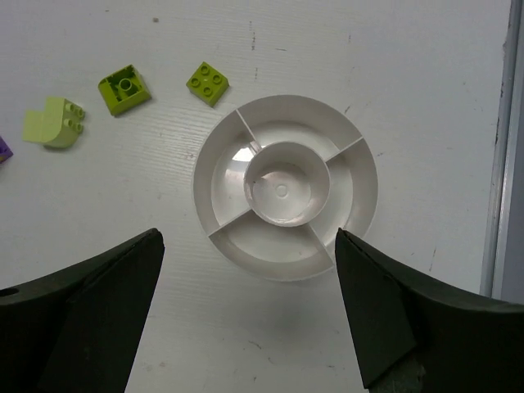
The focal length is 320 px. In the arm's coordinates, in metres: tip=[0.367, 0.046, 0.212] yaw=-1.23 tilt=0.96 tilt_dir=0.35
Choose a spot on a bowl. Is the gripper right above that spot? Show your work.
Bowl: pixel (245, 237)
Going straight down, the gripper lands at: (259, 230)
Offset right in the picture ≈ -0.014 m
Offset up in the picture ≈ -0.008 m
Picture right, in the arm's axes = (cos(yaw), sin(yaw)) = (cos(-1.23), sin(-1.23)) = (0.334, -0.942)
Picture up, in the arm's axes = (-sin(yaw), cos(yaw)) = (0.942, 0.334)
Move = offset right × picture right + offset up × picture up = -0.014 × (0.334, -0.942) + (-0.008) × (0.942, 0.334) = (-0.012, 0.011) m
Target = tip + move = (0.367, 0.046) + (-0.012, 0.011) = (0.355, 0.057) m
Distance to move = √((-0.012)² + 0.011²) = 0.016 m
Lined up (within 0.02 m)? 0.016 < 0.02, so yes
